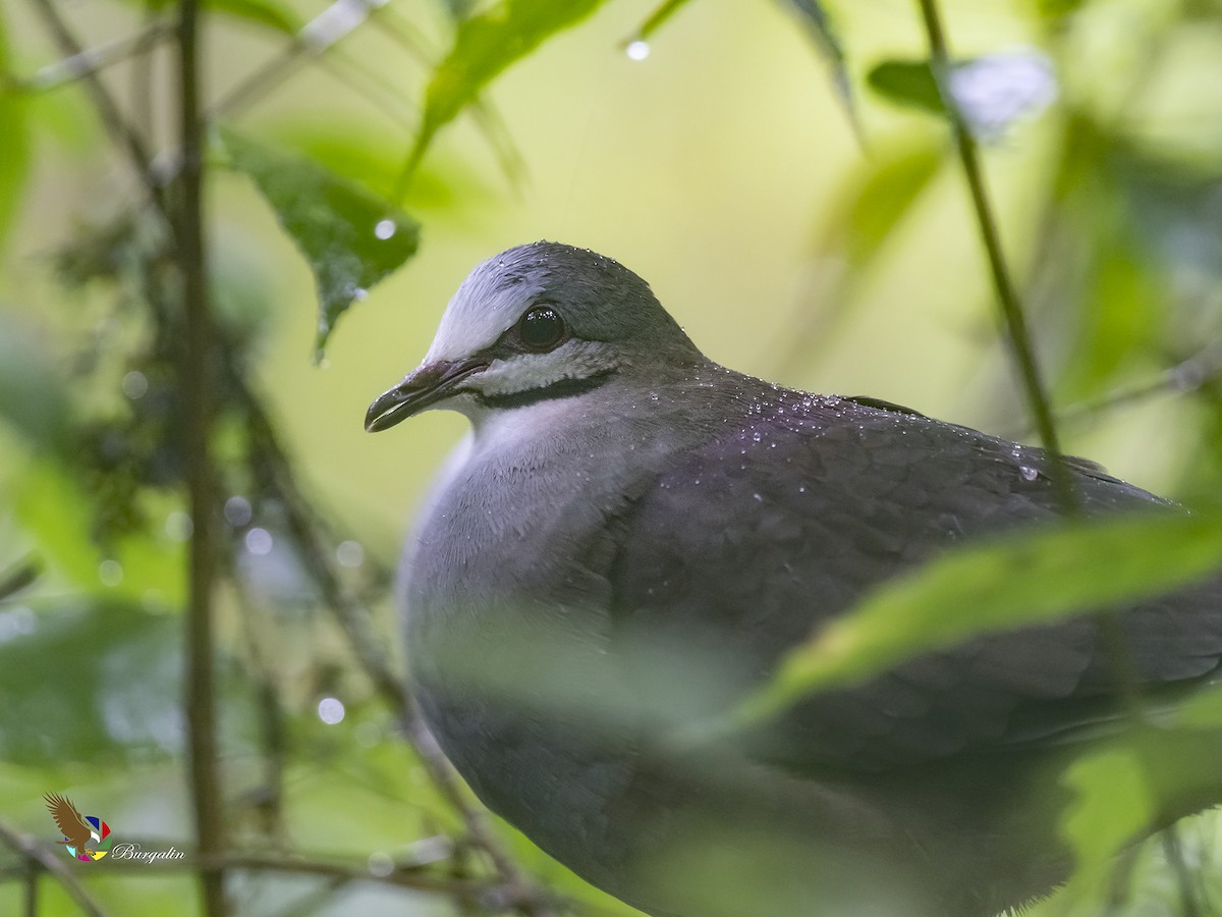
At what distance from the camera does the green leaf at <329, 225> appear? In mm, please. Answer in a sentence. The distance from the camera to the green leaf at <329, 225> is 298 mm.
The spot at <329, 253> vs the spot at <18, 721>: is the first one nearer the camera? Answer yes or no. Yes
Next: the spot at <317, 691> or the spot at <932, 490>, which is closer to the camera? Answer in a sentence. In this photo, of the spot at <317, 691> and the spot at <932, 490>, the one closer to the camera is the spot at <932, 490>.
